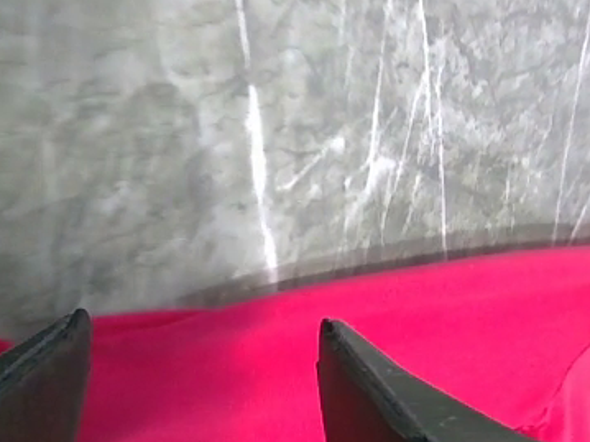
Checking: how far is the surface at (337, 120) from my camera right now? about 21.8 cm
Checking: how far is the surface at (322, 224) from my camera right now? about 21.8 cm
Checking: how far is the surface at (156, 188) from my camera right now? about 16.2 cm
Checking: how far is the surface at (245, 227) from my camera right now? about 18.9 cm
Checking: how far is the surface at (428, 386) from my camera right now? about 10.4 cm
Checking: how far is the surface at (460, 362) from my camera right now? about 29.1 cm
